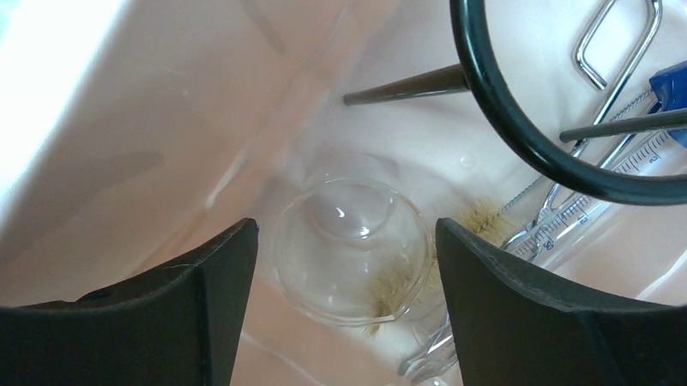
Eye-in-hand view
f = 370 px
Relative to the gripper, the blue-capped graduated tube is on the right.
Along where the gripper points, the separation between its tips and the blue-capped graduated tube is 45mm.
